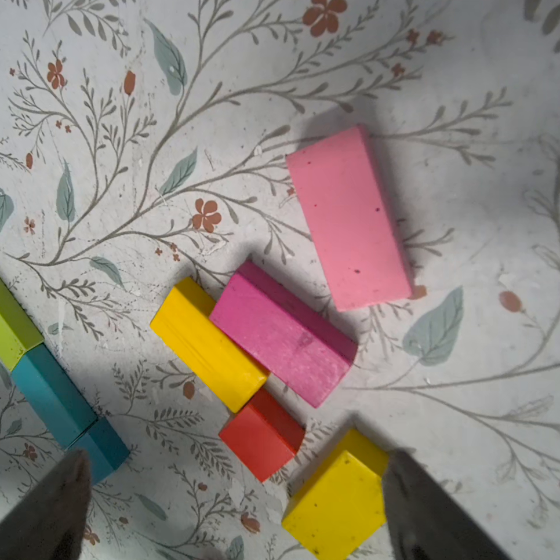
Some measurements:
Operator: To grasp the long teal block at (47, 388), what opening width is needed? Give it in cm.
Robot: 3.0 centimeters
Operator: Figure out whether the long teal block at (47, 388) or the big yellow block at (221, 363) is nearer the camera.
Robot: the big yellow block
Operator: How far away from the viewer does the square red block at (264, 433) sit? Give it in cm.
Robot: 18.3 centimeters
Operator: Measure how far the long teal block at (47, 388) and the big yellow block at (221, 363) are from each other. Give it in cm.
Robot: 13.5 centimeters
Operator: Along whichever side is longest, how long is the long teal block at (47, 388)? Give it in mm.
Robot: 60 millimeters
